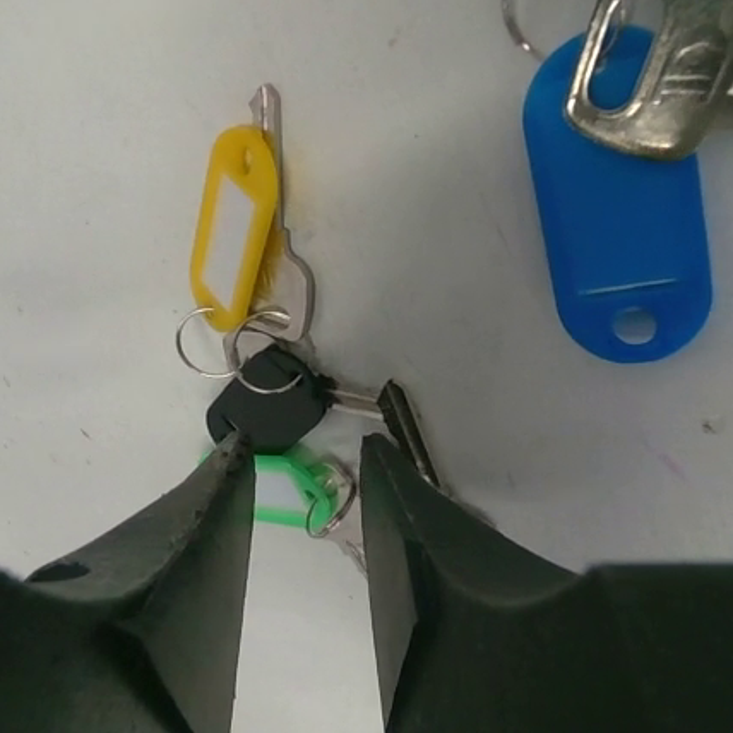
Input: Should the photographer's focus distance for the green tag at (286, 487) be set farther or nearer compared with that for the bigger silver key at (663, 52)?
[A] nearer [B] farther
Output: [B]
Input: Say the blue tag at (617, 213) is blown leftward. Does it drift toward the middle or the edge of the image?
[A] the middle [B] the edge
Output: [A]
Input: Tapping the bigger silver key at (663, 52) on its right edge sends it which way, toward the centre or away from the centre of the image?
[A] toward the centre [B] away from the centre
Output: [A]
Input: If the image were flipped vertically, which would be further left, the black-capped key at (264, 408) or the bigger silver key at (663, 52)?
[A] the bigger silver key [B] the black-capped key
Output: [B]
Input: Would a depth camera at this viewpoint give the yellow tag at (235, 226) a greater depth reading than the bigger silver key at (663, 52)?
[A] no [B] yes
Output: [B]
Input: If this photo were cropped to just its right half, would most of the yellow tag at (235, 226) survive the crop?
[A] no [B] yes
Output: [A]
